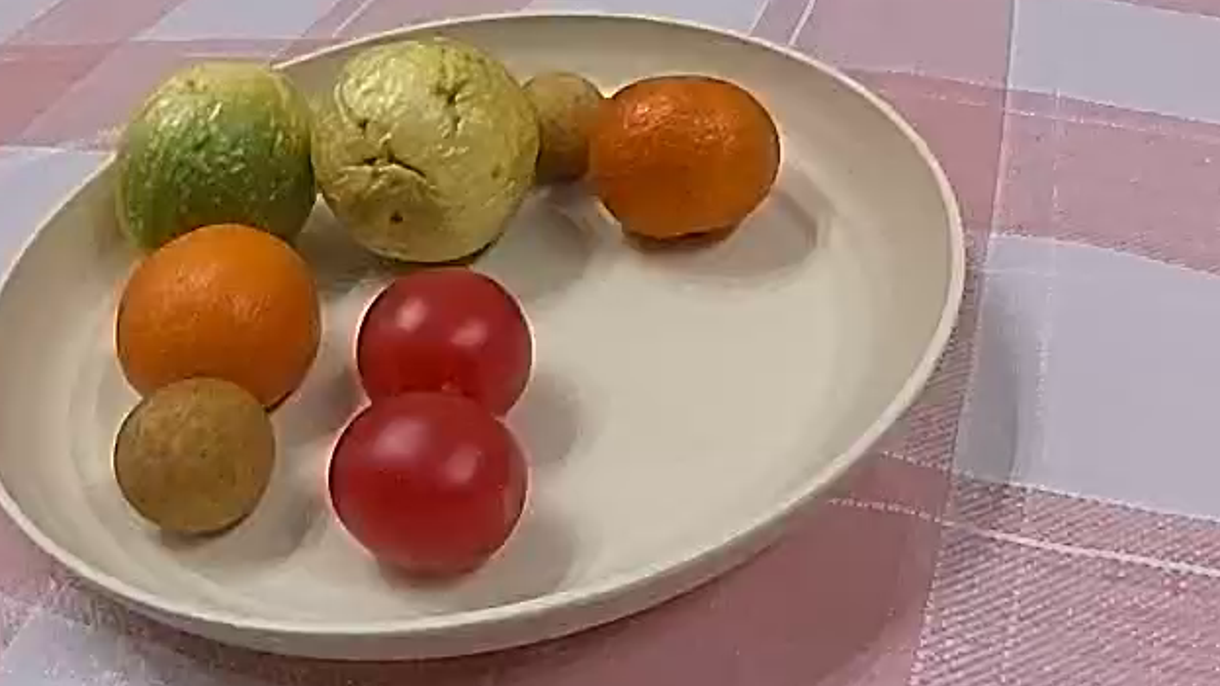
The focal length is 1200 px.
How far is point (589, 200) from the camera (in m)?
0.269
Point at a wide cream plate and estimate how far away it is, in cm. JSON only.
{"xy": [704, 387], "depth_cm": 22.2}
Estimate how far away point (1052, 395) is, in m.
0.213
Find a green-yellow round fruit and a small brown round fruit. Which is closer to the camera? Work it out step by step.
Green-yellow round fruit: pixel (423, 141), depth ≈ 22.6 cm
Small brown round fruit: pixel (194, 450), depth ≈ 19.4 cm
Comparison: 19.4 < 22.6
Answer: small brown round fruit
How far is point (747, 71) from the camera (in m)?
0.270
